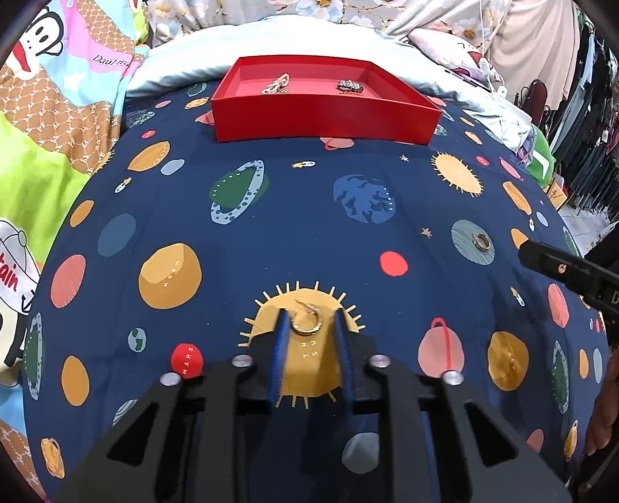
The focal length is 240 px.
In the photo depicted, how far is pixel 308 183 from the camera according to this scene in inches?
7.45

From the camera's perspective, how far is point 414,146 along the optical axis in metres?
0.241

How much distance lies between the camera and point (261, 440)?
0.090 m

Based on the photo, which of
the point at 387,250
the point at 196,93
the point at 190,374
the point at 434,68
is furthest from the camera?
the point at 434,68

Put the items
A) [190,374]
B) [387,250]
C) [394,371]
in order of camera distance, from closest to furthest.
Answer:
[394,371], [190,374], [387,250]

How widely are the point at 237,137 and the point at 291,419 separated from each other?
235 millimetres

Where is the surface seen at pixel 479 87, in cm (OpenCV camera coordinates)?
(64.9, -62.8, 59.0)

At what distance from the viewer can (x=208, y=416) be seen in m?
0.050

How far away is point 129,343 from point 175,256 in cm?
6.6

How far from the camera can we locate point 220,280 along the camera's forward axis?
138 millimetres

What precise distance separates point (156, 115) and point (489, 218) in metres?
0.458

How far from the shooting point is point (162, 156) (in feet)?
0.671

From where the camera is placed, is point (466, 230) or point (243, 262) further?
point (466, 230)

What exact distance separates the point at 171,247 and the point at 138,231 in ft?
0.127

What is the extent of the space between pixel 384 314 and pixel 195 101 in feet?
1.253

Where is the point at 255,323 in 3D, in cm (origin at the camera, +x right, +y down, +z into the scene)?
(-3.0, 3.9, 12.5)

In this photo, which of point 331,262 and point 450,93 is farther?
point 450,93

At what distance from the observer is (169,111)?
0.907 feet

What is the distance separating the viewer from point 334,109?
0.662ft

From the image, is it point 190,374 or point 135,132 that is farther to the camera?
point 135,132

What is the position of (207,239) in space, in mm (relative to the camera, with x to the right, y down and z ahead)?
(-68, -8, 153)

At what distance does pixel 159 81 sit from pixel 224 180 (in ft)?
1.155

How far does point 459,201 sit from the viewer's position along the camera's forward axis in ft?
0.650
